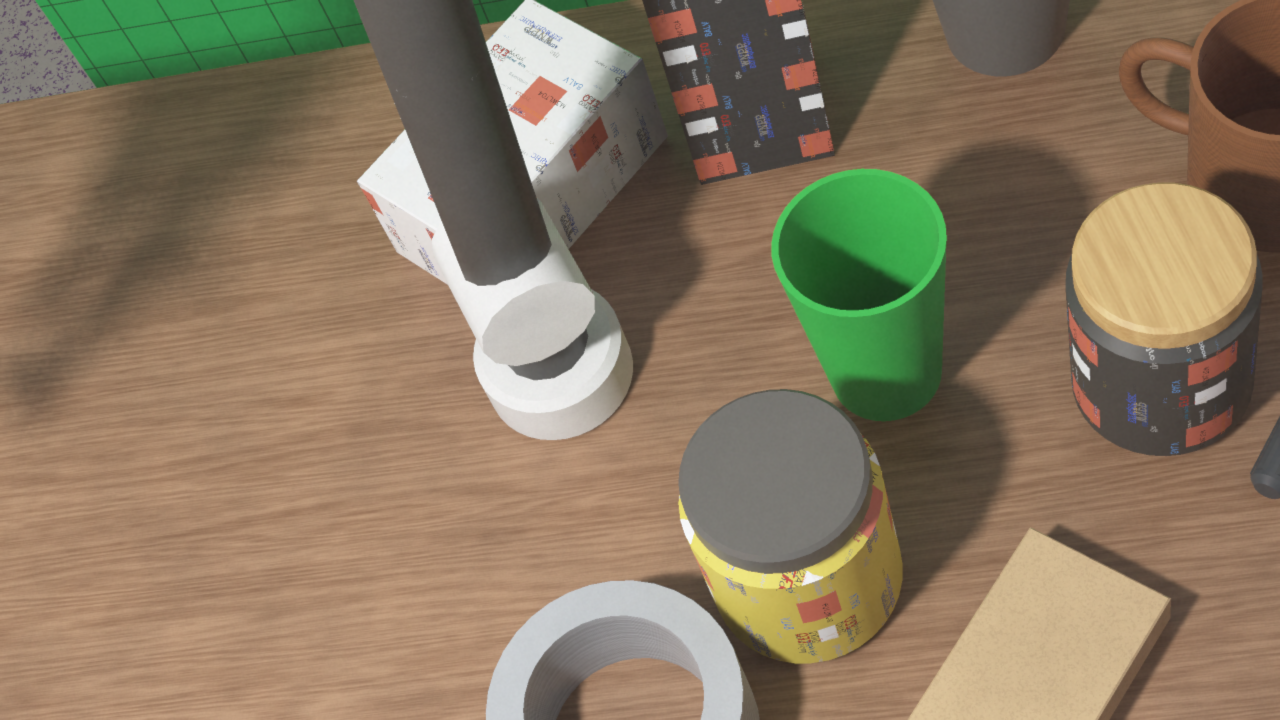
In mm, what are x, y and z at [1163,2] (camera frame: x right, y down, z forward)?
(258, -176, 1042)

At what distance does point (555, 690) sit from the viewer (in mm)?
909

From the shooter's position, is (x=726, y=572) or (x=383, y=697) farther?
(x=383, y=697)

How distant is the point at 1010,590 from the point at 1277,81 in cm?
28.0

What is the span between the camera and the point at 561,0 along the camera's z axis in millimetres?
1599

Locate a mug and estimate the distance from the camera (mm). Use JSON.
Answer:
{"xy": [1237, 91], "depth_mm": 978}

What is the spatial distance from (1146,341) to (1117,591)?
0.354ft

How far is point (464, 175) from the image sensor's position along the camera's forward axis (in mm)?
830

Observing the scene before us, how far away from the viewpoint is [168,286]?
3.546 feet

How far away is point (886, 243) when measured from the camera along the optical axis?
92.8 cm

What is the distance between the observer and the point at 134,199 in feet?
3.655

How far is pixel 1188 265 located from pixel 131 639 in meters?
0.505

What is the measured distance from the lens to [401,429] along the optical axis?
101.0cm

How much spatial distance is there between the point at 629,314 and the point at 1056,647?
0.270m

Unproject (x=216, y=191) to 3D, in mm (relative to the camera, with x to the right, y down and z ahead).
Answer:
(-221, -88, 1105)

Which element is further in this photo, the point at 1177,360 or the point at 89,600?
the point at 89,600

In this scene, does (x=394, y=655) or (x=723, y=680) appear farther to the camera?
(x=394, y=655)

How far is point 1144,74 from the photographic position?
1.023m
